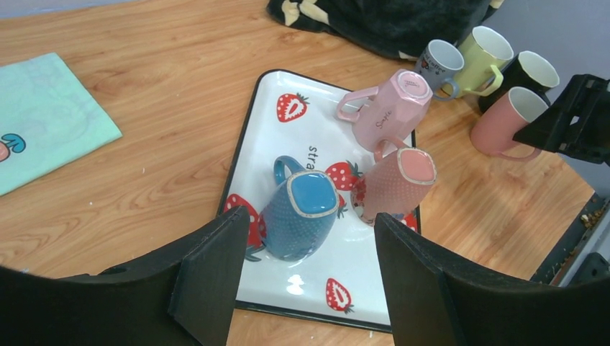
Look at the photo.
Q1. How wide is the pale pink mug near column 390, row 190 where the fingers would close on it? Give it in cm.
A1. roughly 7.2 centimetres

Q2. What's the camera depth reading for the tray near column 288, row 288? Give it in cm.
A2. roughly 35.4 centimetres

Q3. Can you estimate how long the pale pink mug near column 390, row 190 is? Give it in cm.
A3. roughly 11.5 centimetres

